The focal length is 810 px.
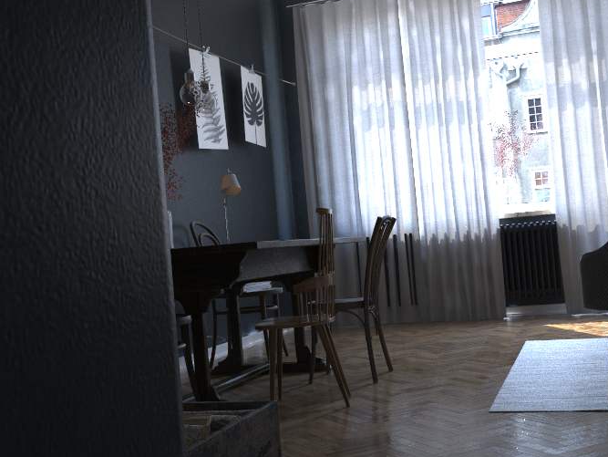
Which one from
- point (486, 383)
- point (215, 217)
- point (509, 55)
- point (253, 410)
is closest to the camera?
point (253, 410)

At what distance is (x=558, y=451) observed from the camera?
96.6 inches

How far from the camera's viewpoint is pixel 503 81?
6789mm

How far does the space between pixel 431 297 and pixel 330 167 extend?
1394 mm

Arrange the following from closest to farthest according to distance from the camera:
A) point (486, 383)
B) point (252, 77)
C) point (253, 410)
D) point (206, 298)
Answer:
point (253, 410)
point (206, 298)
point (486, 383)
point (252, 77)

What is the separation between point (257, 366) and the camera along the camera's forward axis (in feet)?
14.6

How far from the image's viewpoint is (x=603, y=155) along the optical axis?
6161 millimetres

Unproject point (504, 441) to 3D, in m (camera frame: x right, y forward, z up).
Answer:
(0.65, 2.62, -0.69)

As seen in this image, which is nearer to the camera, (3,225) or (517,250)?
(3,225)

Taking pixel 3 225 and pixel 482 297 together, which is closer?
pixel 3 225

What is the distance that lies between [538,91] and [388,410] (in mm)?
4217

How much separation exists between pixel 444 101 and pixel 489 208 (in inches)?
36.8

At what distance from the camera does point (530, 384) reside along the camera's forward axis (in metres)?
3.54

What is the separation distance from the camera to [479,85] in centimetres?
644

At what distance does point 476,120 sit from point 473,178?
47cm

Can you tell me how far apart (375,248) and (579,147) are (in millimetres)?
2871

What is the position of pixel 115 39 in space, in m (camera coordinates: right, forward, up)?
(-0.29, 1.23, 0.29)

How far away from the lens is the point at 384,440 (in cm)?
278

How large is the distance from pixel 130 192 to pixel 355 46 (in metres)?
5.85

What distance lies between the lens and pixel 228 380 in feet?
13.2

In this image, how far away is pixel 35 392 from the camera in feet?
3.25

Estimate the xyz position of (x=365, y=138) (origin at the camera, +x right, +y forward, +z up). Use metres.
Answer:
(0.51, 6.78, 0.76)

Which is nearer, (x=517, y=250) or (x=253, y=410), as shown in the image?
(x=253, y=410)
